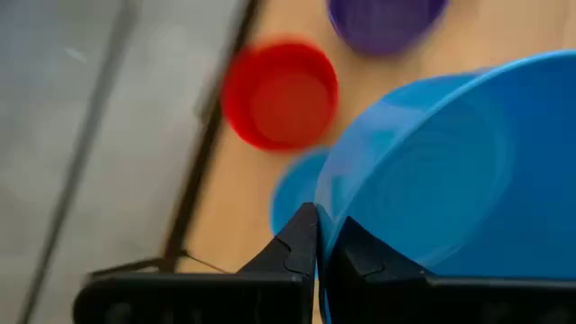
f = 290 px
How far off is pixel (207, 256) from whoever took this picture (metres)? Approximately 0.398 m.
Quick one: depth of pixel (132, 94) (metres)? Approximately 1.232 m.
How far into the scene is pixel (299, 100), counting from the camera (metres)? Approximately 0.389 m.
